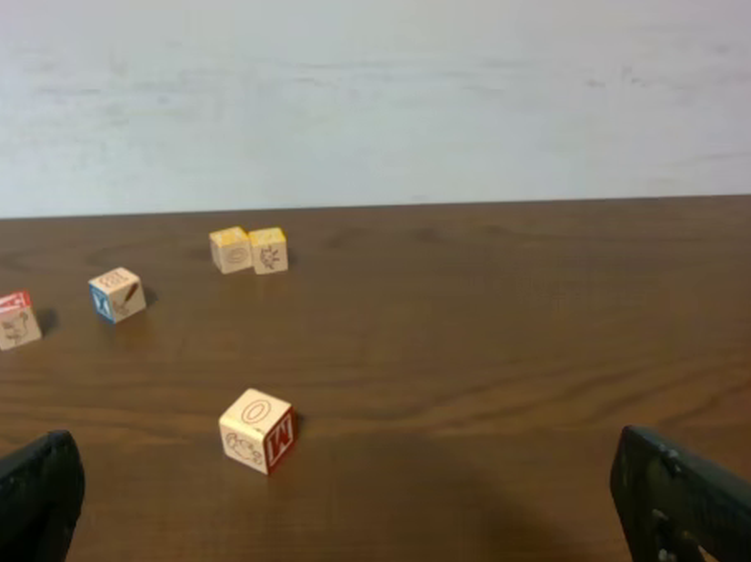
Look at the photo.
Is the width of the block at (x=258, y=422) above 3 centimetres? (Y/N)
Y

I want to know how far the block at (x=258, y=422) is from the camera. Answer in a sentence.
The distance between the lens and the block at (x=258, y=422) is 29.0 centimetres.

